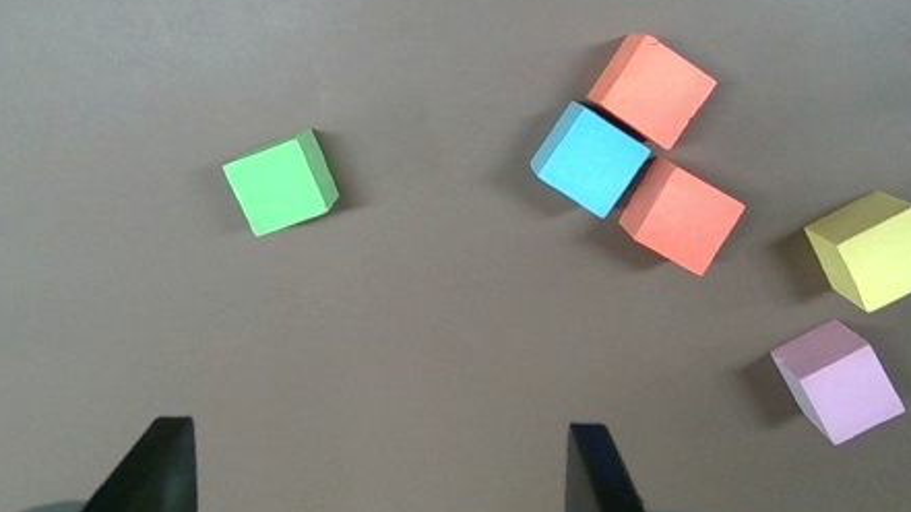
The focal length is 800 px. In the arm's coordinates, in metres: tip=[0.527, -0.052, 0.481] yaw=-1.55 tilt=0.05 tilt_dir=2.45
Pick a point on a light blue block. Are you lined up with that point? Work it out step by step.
Light blue block: at (585, 157)
Going straight down, the gripper lands at: (439, 174)
Offset right in the image ≈ 0.108 m
Offset up in the image ≈ 0.019 m
Image right, in the arm's axes = (cos(yaw), sin(yaw)) = (cos(-1.55), sin(-1.55)) = (0.021, -1.000)
Image up, in the arm's axes = (-sin(yaw), cos(yaw)) = (1.000, 0.021)
Move = offset right × image right + offset up × image up = 0.108 × (0.021, -1.000) + 0.019 × (1.000, 0.021) = (0.021, -0.108) m
Goal = tip + move = (0.527, -0.052) + (0.021, -0.108) = (0.548, -0.160) m
Distance to move = √(0.021² + (-0.108)²) = 0.110 m
Lined up (within 0.02 m)? 0.110 ≥ 0.02, so no
